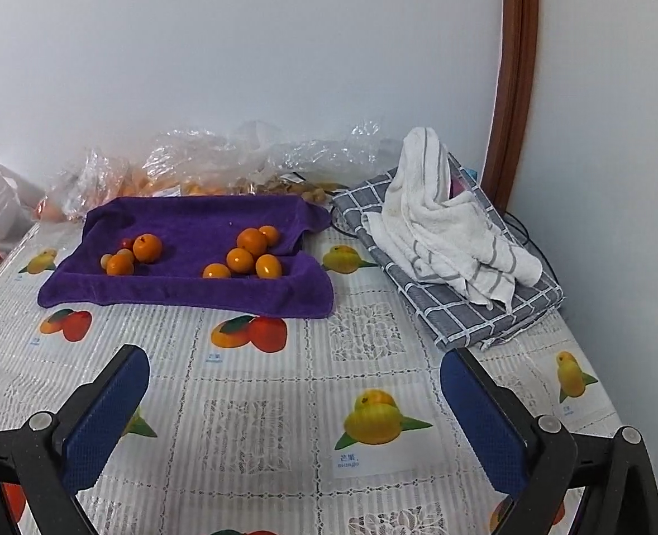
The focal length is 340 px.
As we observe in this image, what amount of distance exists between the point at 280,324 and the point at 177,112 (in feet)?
1.495

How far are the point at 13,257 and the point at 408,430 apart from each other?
26.32 inches

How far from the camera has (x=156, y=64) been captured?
1.598 feet

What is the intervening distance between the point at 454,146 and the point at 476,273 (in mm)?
374

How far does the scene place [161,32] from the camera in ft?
1.480

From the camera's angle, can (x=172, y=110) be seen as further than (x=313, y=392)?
Yes

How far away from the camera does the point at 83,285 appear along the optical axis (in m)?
0.361

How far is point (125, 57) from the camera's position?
1.527 ft

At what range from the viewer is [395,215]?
1.543 feet

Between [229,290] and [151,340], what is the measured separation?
10.8cm

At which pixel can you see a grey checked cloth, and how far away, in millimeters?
(472, 317), 361 millimeters

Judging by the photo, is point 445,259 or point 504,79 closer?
point 445,259

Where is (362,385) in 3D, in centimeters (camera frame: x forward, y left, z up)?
(32.1, -3.4, -11.5)

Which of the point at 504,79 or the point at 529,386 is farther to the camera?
the point at 504,79

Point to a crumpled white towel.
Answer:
(444,227)

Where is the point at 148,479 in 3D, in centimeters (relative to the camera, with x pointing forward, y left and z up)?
(22.0, 14.6, -18.3)

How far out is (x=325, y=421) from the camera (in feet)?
0.946

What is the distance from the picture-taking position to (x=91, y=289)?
1.190 feet

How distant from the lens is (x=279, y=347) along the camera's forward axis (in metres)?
0.353
